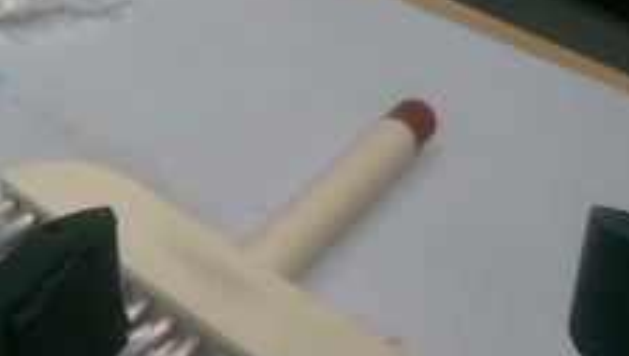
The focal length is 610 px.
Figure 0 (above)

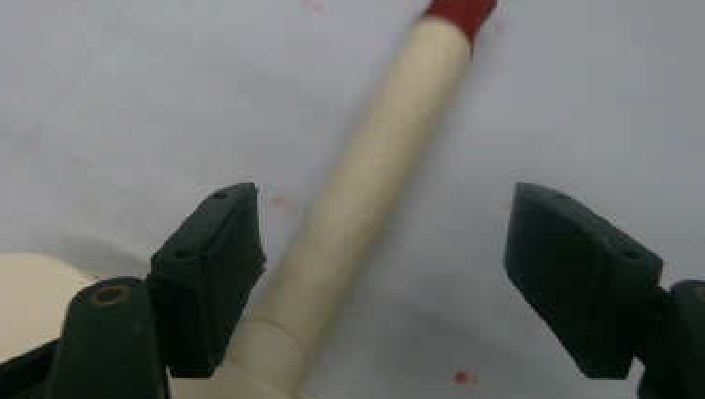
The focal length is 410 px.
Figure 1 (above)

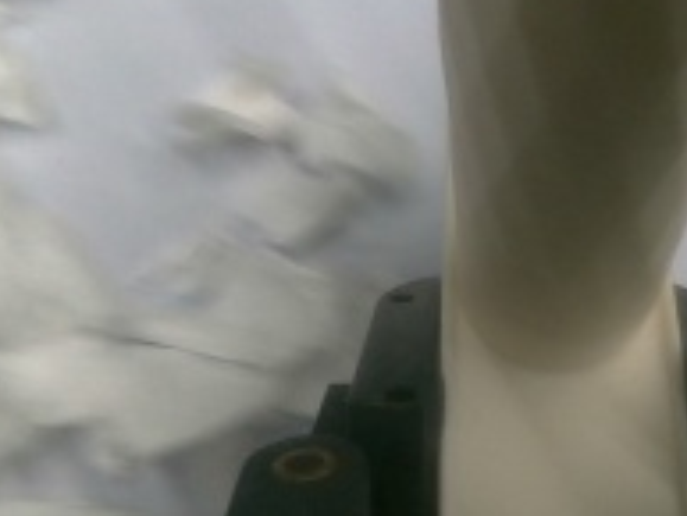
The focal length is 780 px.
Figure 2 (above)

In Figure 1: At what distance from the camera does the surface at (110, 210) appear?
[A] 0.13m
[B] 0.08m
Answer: [A] 0.13m
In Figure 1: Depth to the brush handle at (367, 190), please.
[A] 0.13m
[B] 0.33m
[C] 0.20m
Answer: [A] 0.13m
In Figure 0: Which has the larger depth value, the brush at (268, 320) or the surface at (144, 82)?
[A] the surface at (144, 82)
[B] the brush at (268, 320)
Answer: [A] the surface at (144, 82)
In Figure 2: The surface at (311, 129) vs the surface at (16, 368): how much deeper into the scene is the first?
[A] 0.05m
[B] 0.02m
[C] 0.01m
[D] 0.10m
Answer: [A] 0.05m
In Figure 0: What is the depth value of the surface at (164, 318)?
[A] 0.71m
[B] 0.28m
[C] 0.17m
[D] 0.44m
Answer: [C] 0.17m
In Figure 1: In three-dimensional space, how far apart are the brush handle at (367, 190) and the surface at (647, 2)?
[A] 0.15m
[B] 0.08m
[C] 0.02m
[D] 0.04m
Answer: [A] 0.15m
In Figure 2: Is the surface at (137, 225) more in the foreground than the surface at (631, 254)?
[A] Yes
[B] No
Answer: [B] No
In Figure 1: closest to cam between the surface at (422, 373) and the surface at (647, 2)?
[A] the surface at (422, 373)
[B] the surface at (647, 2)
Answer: [A] the surface at (422, 373)
